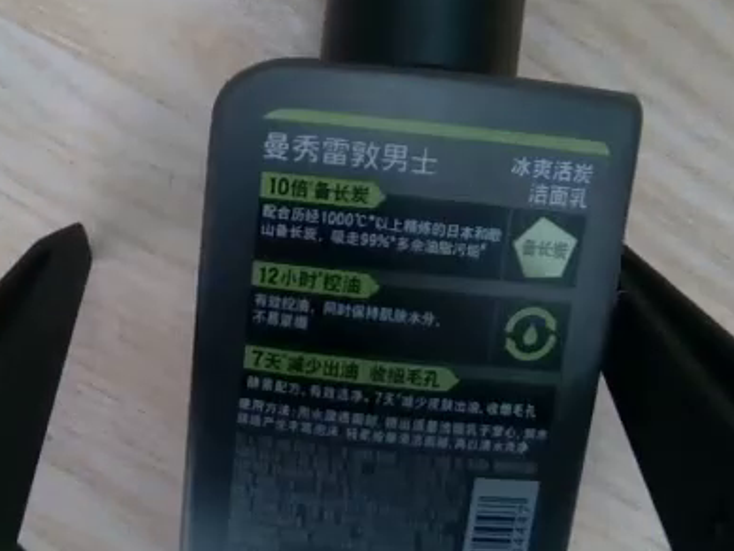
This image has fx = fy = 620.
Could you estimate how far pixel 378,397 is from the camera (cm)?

Roughly 9.0 cm

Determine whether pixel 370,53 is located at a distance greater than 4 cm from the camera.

Yes

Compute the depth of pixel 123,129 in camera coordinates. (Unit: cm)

Roughly 12.6 cm

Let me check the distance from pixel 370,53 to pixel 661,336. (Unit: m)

Roughly 0.061 m

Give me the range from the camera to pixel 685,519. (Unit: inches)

Roughly 3.6 in

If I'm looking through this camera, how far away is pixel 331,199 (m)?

Roughly 0.087 m

